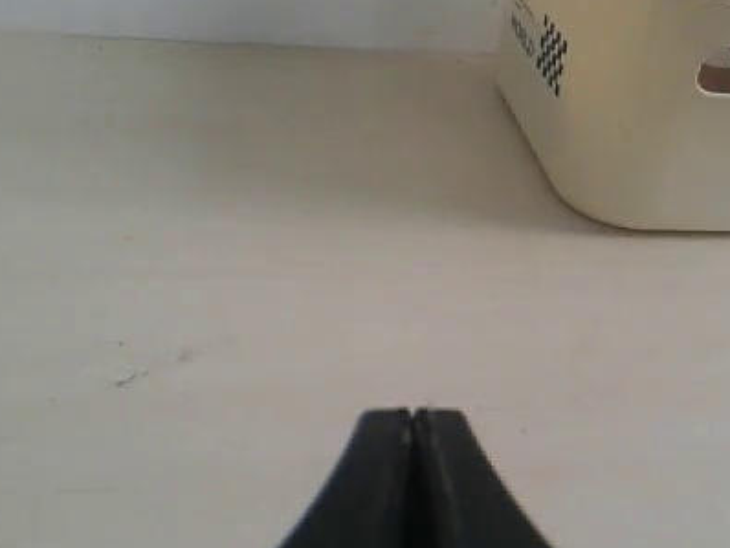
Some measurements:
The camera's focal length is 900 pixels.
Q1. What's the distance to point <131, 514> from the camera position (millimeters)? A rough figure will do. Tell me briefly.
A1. About 325 millimetres from the camera.

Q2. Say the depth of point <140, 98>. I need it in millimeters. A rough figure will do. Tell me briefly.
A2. Estimated at 576 millimetres.

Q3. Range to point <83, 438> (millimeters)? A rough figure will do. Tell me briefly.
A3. 349 millimetres, roughly.

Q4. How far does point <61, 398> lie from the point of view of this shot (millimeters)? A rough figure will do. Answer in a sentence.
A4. Point <61, 398> sits about 365 millimetres away.

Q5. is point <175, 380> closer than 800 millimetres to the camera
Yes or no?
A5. yes

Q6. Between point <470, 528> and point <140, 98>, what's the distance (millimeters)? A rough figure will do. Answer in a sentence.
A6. I'd say 531 millimetres.

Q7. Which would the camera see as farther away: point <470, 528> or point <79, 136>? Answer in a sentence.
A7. I think point <79, 136>.

